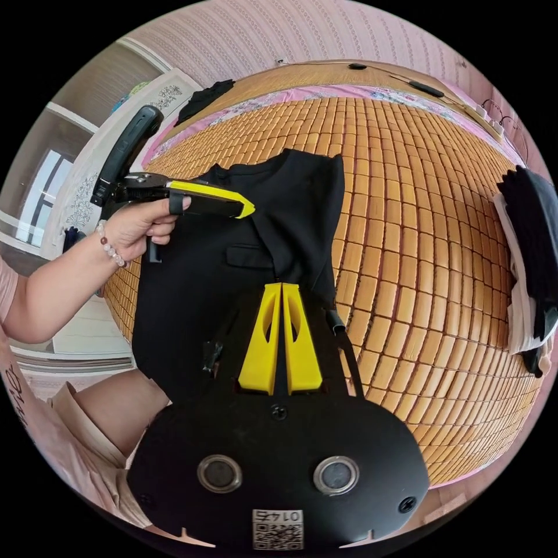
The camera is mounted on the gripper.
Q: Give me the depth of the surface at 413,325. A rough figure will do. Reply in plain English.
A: The distance between the camera and the surface at 413,325 comes out to 16 cm.
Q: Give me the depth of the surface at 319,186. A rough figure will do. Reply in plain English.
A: The distance between the camera and the surface at 319,186 comes out to 23 cm.
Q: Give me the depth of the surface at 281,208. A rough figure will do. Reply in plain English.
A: The distance between the camera and the surface at 281,208 comes out to 25 cm.
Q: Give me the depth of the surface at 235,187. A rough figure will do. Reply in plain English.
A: The distance between the camera and the surface at 235,187 comes out to 30 cm.
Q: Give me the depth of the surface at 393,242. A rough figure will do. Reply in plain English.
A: The distance between the camera and the surface at 393,242 comes out to 19 cm.
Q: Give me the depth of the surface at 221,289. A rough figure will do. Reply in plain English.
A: The distance between the camera and the surface at 221,289 comes out to 26 cm.
